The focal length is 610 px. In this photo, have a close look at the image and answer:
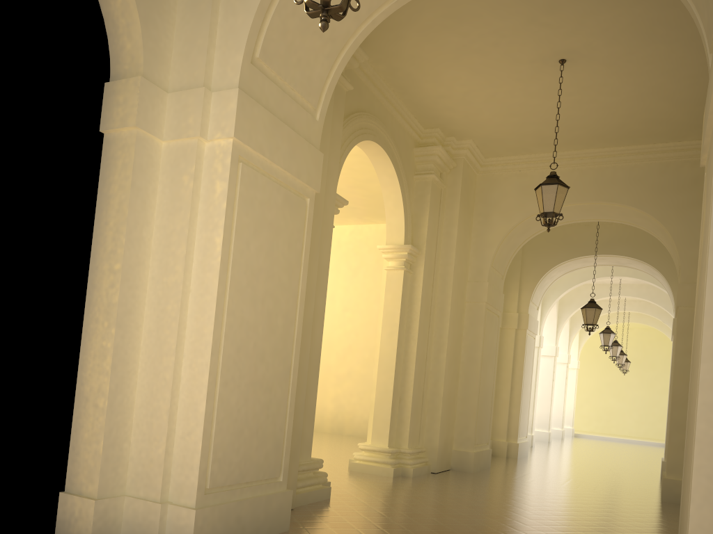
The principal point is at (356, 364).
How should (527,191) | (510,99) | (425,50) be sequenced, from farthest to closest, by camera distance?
(527,191), (510,99), (425,50)

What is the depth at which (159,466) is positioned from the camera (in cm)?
517

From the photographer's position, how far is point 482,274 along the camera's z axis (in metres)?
12.9

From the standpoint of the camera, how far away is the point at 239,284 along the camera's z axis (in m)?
5.42

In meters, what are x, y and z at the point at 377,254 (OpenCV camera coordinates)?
(0.66, -3.44, 19.04)

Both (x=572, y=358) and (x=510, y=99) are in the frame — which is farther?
(x=572, y=358)

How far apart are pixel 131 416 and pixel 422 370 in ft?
24.0

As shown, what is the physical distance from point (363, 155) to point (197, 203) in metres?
9.01

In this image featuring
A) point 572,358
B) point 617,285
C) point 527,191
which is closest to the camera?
point 527,191

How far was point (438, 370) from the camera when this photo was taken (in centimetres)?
1211

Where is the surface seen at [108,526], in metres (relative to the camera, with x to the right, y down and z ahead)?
(-2.09, 1.37, 5.14)

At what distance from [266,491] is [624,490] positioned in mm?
8750

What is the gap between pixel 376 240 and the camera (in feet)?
62.7

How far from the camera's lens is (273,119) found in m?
5.66

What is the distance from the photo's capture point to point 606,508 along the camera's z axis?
9.66 metres

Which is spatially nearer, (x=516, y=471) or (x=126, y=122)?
(x=126, y=122)

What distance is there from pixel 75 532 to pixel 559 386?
26.4 meters

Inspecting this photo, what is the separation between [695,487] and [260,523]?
3819mm

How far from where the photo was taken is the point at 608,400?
36.3m

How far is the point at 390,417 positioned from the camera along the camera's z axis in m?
11.3

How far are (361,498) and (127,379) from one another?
4275 mm

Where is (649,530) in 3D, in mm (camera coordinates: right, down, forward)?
(3952, 2239, 8210)
